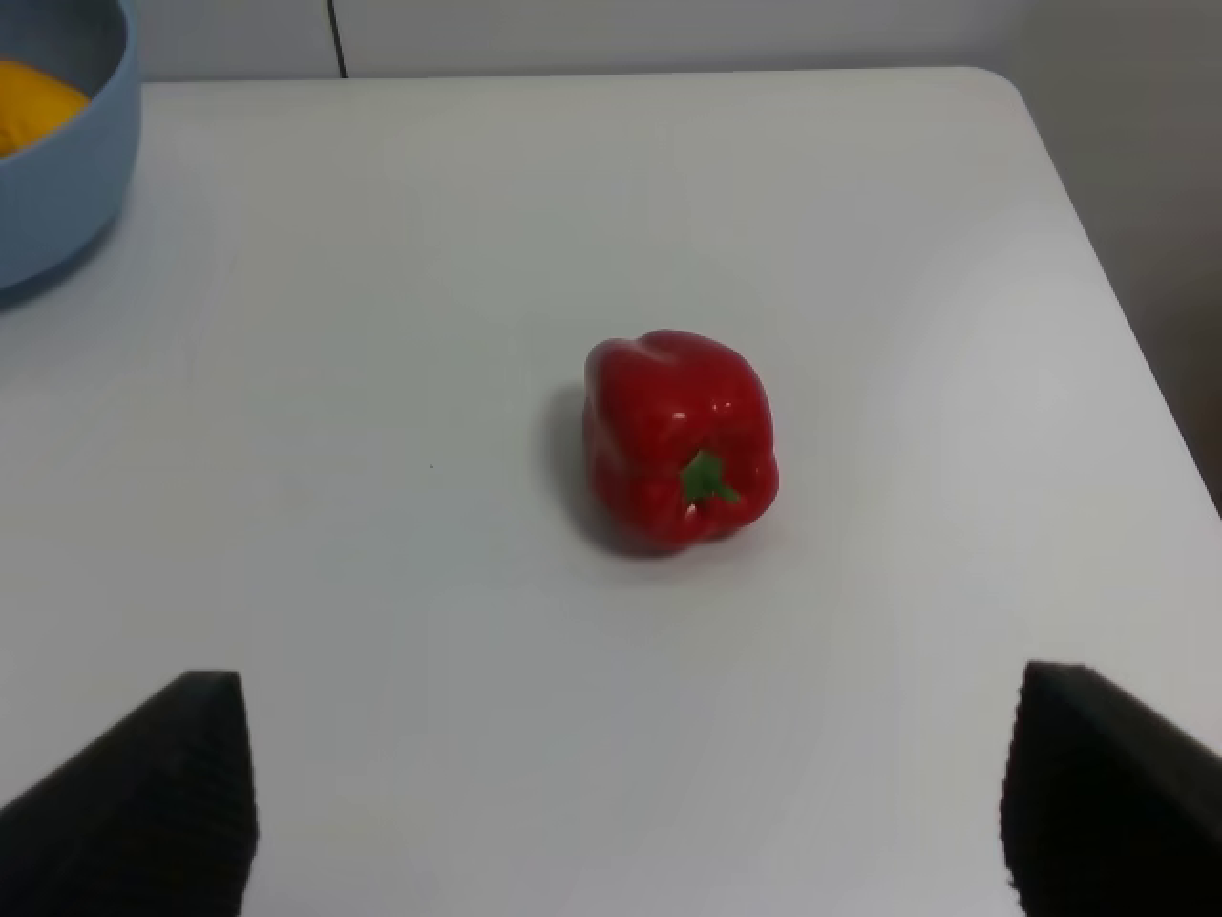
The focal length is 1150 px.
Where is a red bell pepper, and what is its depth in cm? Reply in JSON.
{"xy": [682, 436], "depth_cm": 43.1}
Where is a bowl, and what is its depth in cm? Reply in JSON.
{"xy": [67, 182], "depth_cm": 49.3}
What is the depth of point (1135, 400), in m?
0.52
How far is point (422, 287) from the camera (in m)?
0.57
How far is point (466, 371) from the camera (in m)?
0.53
